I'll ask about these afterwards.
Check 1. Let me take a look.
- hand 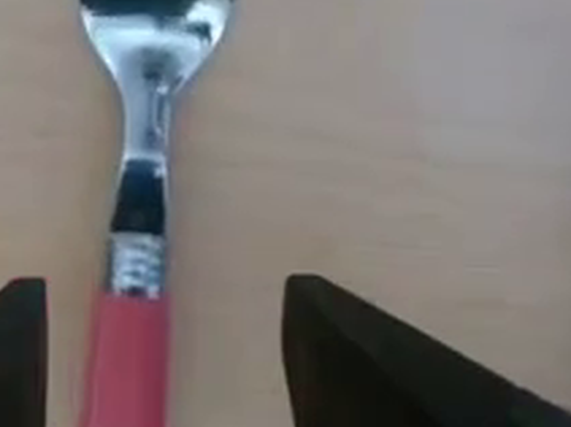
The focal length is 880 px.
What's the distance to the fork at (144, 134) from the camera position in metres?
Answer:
approximately 0.135m
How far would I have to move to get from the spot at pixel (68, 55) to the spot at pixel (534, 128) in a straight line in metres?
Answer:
approximately 0.074m
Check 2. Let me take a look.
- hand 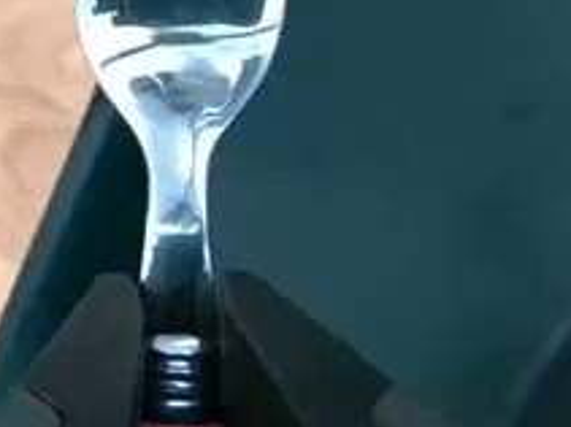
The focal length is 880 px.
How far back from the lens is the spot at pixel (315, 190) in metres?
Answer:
approximately 0.194m
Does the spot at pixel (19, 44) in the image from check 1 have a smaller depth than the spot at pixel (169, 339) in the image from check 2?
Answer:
no
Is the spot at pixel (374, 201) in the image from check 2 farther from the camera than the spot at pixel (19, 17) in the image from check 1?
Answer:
yes
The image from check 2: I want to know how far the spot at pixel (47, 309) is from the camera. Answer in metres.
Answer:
approximately 0.216m
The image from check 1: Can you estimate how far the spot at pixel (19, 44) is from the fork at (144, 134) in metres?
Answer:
approximately 0.024m
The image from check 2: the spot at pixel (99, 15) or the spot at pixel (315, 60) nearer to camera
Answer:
the spot at pixel (99, 15)
